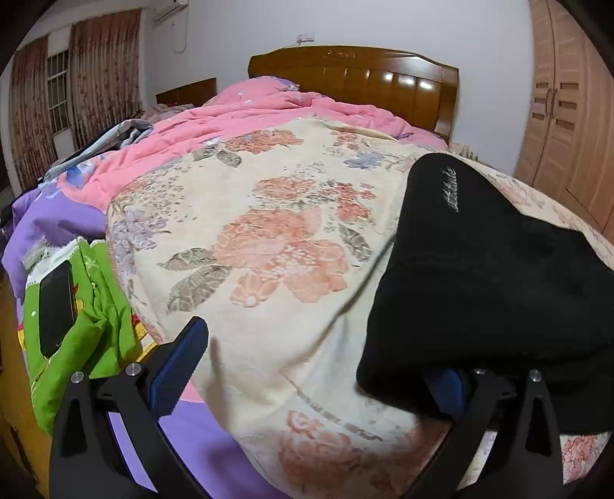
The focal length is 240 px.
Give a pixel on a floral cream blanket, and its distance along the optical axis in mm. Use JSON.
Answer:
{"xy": [268, 245], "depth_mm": 178}

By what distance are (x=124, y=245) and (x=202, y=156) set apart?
0.182 m

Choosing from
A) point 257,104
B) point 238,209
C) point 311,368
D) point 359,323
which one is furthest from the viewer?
point 257,104

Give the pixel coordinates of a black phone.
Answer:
[55, 307]

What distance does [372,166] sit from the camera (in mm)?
355

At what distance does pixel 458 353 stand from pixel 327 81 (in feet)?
6.536

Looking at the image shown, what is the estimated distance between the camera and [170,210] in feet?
0.654

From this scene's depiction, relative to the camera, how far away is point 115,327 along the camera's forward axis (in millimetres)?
180

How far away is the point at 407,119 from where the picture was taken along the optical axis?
137.3 cm

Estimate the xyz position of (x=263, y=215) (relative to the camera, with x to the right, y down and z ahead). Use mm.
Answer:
(-38, -34, 211)

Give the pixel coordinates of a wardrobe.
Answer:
(564,114)

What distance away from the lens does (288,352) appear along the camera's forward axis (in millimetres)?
118

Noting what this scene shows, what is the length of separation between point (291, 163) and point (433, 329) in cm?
29.6

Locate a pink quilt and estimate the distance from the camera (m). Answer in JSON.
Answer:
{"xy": [215, 127], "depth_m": 0.751}

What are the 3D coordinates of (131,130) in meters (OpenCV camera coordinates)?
(-0.593, -0.419, 0.562)

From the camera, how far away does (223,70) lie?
194.5 centimetres

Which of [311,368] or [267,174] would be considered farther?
[267,174]

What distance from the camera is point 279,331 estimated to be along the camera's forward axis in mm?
126

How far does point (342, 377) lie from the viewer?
10.9 centimetres

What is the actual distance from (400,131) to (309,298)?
123.3 cm

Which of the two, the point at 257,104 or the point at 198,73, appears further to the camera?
the point at 198,73
